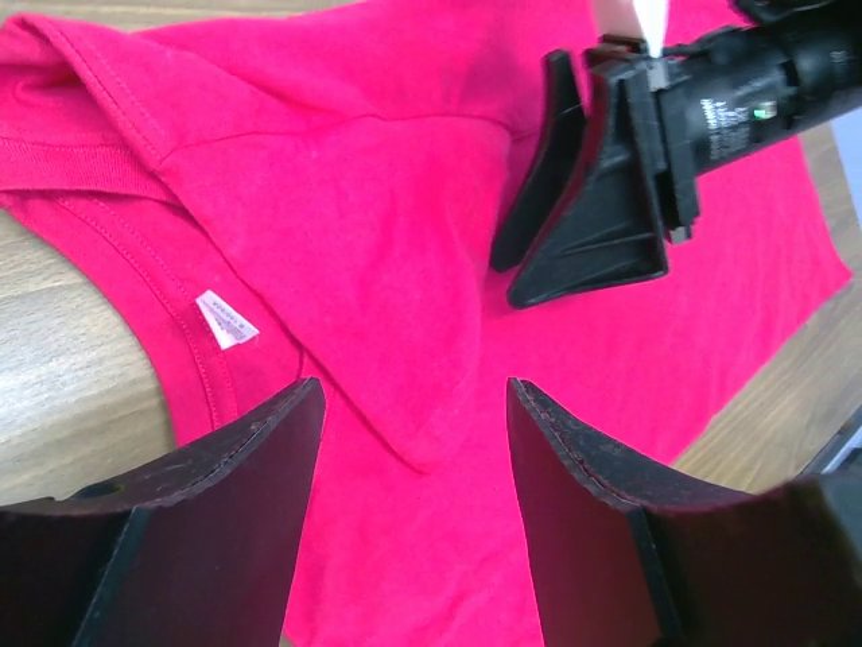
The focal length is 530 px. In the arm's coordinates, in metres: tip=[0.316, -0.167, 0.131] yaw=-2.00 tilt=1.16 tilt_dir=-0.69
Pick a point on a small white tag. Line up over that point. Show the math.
Small white tag: pixel (232, 329)
Where the gripper would land: (299, 407)
Error right in the image ≈ -0.033 m
Error up in the image ≈ 0.032 m
Image right, in the arm's axes = (cos(yaw), sin(yaw)) = (cos(-2.00), sin(-2.00)) = (-0.416, -0.909)
Image up, in the arm's axes = (-sin(yaw), cos(yaw)) = (0.909, -0.416)
Move = error right * image right + error up * image up = -0.033 * (-0.416, -0.909) + 0.032 * (0.909, -0.416) = (0.043, 0.017) m
Goal = tip + move = (0.316, -0.167) + (0.043, 0.017) = (0.359, -0.150) m
Length of the move = sqrt(0.043^2 + 0.017^2) = 0.046 m
Lined up to begin with (within 0.02 m)? 0.046 >= 0.02, so no
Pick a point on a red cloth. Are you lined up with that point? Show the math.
Red cloth: pixel (318, 169)
Where the gripper would land: (299, 407)
Error right in the image ≈ 0.001 m
Error up in the image ≈ 0.117 m
Image right, in the arm's axes = (cos(yaw), sin(yaw)) = (cos(-2.00), sin(-2.00)) = (-0.416, -0.909)
Image up, in the arm's axes = (-sin(yaw), cos(yaw)) = (0.909, -0.416)
Move = error right * image right + error up * image up = 0.001 * (-0.416, -0.909) + 0.117 * (0.909, -0.416) = (0.106, -0.050) m
Goal = tip + move = (0.316, -0.167) + (0.106, -0.050) = (0.422, -0.217) m
Length of the move = sqrt(0.106^2 + (-0.050)^2) = 0.117 m
Lined up (within 0.02 m)? 0.117 >= 0.02, so no
